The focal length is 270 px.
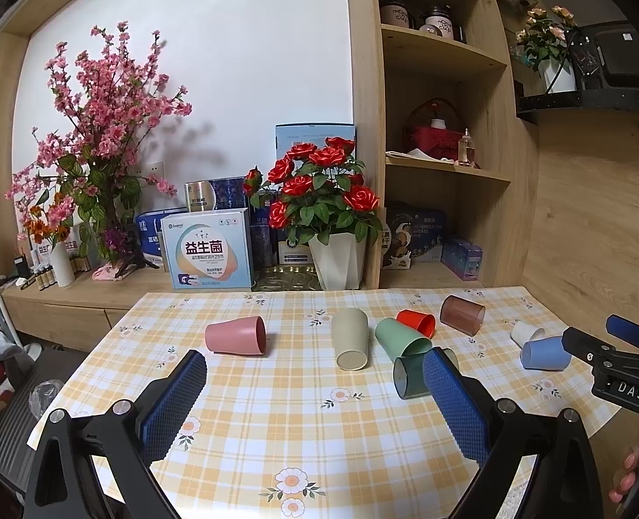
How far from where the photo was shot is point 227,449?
0.275m

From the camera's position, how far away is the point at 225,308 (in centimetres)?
63.1

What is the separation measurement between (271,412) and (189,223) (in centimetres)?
59.5

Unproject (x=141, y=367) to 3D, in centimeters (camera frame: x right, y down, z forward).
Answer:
(-34.0, 20.3, 40.2)

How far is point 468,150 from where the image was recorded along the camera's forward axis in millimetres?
689

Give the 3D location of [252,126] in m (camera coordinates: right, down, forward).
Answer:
(-0.248, -0.500, 0.899)

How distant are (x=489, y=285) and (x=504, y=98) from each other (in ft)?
2.008

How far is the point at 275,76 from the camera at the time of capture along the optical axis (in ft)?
2.736

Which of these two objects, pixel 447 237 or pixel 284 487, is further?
pixel 447 237

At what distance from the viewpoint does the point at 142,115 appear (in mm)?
728

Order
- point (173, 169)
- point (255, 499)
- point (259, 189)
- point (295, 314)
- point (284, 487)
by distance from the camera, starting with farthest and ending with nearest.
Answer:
point (173, 169), point (259, 189), point (295, 314), point (284, 487), point (255, 499)

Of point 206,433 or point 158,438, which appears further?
point 206,433

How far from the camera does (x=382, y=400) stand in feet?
1.203

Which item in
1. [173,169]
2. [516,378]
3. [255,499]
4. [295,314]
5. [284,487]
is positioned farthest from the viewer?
[173,169]

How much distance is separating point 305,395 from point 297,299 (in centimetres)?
32.5

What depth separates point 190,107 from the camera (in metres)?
0.700

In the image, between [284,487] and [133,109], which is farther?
[133,109]

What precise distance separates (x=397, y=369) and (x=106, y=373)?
54.1 centimetres

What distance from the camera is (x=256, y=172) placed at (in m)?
0.697

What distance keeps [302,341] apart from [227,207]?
0.528 metres

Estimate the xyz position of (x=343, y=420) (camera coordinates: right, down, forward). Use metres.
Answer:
(0.035, 0.228, 0.333)

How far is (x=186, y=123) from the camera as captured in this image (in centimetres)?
87.8

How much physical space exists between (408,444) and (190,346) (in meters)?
0.437
